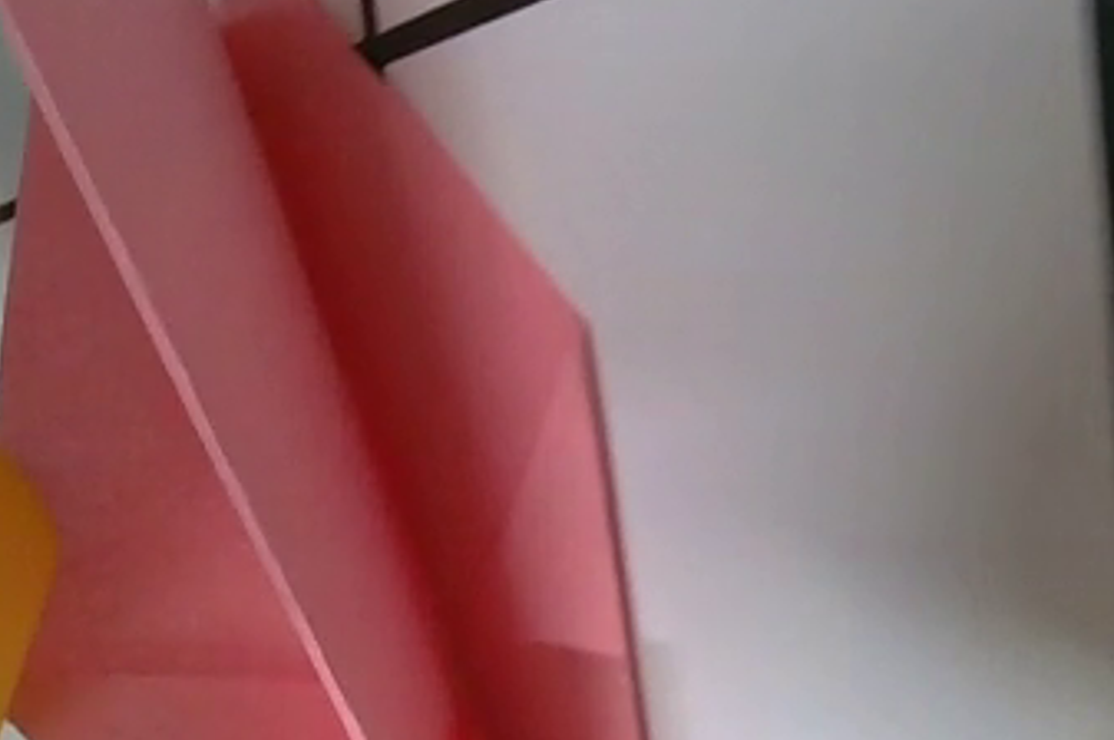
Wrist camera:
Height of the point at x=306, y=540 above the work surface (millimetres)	24
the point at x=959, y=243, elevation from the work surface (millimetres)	0
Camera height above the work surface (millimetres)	87
